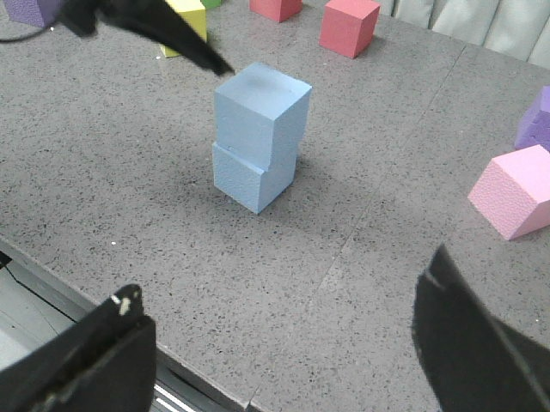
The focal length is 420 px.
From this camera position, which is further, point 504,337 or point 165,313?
point 165,313

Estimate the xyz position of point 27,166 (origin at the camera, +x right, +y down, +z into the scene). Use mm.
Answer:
(-250, -30, 436)

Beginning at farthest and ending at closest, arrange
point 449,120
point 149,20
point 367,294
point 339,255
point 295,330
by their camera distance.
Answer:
point 449,120 → point 339,255 → point 367,294 → point 295,330 → point 149,20

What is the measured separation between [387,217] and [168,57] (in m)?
0.37

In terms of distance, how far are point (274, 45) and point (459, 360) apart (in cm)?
59.3

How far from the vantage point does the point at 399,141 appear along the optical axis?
506 mm

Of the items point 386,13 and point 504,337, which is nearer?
point 504,337

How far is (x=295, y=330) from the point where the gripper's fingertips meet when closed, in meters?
0.24

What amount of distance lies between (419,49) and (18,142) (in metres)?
0.56

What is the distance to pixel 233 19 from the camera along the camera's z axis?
66.6cm

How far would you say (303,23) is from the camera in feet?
2.21

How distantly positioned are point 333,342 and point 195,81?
0.37m

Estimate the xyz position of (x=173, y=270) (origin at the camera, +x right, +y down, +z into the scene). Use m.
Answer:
(-0.087, 0.065, 0.370)

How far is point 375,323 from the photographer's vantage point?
353mm

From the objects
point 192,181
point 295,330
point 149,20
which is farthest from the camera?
point 192,181

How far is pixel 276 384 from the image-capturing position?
0.32 meters

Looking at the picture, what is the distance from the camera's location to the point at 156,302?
0.35m

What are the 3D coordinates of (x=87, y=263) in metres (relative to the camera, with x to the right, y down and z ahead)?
(-0.160, 0.059, 0.368)

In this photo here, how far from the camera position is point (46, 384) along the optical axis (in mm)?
70

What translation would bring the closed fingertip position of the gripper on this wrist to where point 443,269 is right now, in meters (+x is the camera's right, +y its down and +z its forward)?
(0.041, -0.013, -0.008)

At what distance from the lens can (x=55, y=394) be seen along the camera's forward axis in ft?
0.23

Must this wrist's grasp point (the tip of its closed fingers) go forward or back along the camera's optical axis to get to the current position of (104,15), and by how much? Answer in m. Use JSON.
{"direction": "forward", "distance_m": 0.126}

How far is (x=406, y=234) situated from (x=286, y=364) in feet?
0.57

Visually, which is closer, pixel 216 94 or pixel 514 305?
pixel 216 94

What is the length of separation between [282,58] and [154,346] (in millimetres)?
543

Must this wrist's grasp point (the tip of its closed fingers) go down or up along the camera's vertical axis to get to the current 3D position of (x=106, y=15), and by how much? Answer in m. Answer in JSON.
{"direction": "up", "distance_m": 0.135}

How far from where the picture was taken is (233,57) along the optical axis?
0.60 m
